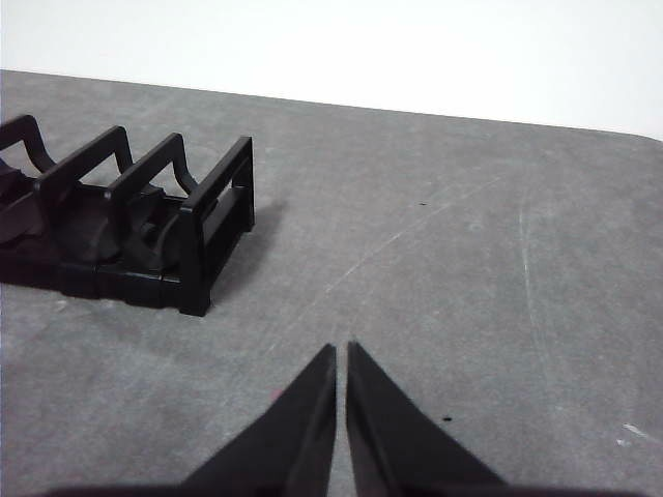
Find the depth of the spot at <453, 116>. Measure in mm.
687 mm
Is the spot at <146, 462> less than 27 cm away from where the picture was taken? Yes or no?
yes
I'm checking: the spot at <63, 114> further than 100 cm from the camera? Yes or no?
no
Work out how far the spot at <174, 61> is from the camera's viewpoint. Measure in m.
0.678 m
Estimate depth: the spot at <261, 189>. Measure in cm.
44.8 cm
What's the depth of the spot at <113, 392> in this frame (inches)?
9.6 in
